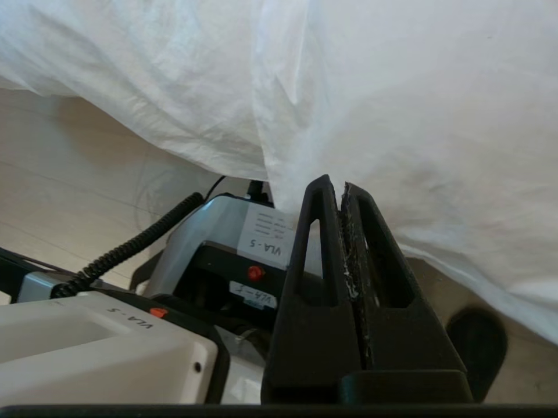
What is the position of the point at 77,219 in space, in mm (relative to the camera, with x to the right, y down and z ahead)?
(-625, 32, 1235)

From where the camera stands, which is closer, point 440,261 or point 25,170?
point 440,261

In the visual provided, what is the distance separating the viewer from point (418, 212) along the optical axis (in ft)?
0.94

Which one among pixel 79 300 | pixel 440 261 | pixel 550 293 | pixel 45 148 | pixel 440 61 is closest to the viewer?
pixel 440 61

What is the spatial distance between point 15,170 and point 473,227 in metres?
1.53

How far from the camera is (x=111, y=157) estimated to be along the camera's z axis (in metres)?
1.18

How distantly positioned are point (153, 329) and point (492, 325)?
657 mm

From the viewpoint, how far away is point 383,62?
0.789ft

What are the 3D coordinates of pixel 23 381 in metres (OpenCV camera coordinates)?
(-0.167, 0.114, 0.263)

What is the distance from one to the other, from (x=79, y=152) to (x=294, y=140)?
3.605 feet

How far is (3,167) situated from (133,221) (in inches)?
24.55

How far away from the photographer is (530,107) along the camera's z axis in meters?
0.20

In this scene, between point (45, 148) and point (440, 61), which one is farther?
point (45, 148)

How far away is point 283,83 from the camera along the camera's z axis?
1.041 ft

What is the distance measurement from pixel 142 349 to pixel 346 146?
0.844 feet

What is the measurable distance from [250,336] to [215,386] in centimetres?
6.8

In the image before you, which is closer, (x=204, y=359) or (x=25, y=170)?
(x=204, y=359)

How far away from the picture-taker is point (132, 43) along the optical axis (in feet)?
1.34

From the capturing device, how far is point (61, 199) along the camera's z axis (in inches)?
49.94

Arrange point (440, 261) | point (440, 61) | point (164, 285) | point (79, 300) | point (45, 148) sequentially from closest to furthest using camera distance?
point (440, 61)
point (440, 261)
point (79, 300)
point (164, 285)
point (45, 148)

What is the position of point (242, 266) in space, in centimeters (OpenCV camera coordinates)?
(-6.5, 10.7, 70.5)

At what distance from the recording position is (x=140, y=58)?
1.363ft

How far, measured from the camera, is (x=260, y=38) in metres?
0.32
